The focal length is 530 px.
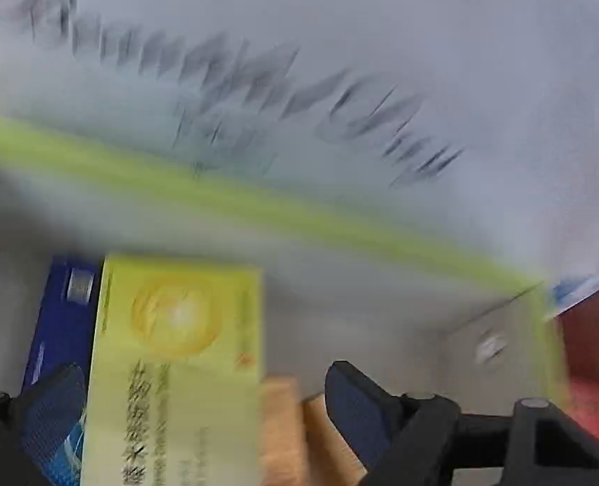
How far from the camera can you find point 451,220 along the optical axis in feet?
0.757

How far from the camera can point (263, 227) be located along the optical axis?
0.683ft

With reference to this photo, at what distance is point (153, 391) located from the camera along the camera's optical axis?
18.6cm

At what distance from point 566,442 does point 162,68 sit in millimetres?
157

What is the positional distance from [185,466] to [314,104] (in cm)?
13.8

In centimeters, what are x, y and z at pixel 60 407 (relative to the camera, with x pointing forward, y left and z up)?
(10.8, 5.4, -3.9)

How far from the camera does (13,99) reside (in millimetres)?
170

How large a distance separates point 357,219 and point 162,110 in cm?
9.3

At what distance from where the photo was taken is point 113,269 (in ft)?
0.678

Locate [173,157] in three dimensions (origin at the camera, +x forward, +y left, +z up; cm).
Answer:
(19.8, 4.9, 3.4)

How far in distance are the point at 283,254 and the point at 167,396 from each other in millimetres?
78

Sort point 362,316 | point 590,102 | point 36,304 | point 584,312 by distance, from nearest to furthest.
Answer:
1. point 590,102
2. point 36,304
3. point 362,316
4. point 584,312

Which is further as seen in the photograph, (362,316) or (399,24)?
(362,316)

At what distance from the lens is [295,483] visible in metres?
0.206

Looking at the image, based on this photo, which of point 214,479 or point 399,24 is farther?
point 214,479

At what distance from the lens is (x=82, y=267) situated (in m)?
0.219

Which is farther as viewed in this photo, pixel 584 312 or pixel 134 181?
pixel 584 312

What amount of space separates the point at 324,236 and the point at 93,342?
10.2 cm

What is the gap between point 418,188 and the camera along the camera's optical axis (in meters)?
0.214

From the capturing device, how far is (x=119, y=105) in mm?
176

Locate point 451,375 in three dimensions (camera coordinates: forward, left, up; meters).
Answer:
(0.297, -0.093, -0.078)

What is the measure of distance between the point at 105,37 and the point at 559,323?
1.039ft

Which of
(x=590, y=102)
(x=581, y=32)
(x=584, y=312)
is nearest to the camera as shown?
(x=581, y=32)
